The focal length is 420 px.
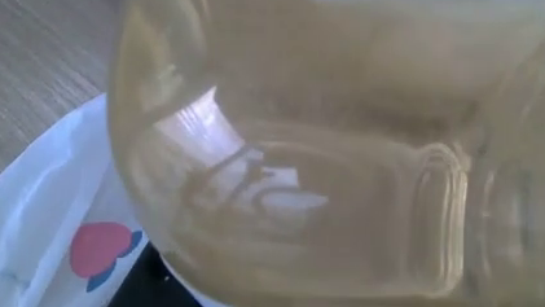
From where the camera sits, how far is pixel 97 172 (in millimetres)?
186

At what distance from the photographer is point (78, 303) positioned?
0.572 feet

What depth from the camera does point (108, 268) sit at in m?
0.181

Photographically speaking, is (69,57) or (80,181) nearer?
(80,181)

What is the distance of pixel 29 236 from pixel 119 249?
0.035 metres

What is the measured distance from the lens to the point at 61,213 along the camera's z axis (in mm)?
181

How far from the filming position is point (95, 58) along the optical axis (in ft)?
0.816

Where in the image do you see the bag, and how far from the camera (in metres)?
(11,259), 0.174 metres

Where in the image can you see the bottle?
(398, 131)

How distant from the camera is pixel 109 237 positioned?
18.6 centimetres

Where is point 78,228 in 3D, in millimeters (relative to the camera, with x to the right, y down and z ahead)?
(-81, 32, 183)

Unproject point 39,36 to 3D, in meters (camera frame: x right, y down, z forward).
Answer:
(-0.134, -0.067, 0.256)

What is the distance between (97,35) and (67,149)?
0.106 metres

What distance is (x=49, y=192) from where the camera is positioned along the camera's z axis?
17.9 cm

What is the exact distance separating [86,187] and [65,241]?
0.024 m

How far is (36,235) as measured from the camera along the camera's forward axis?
0.178 meters

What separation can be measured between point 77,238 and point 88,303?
1.07 inches
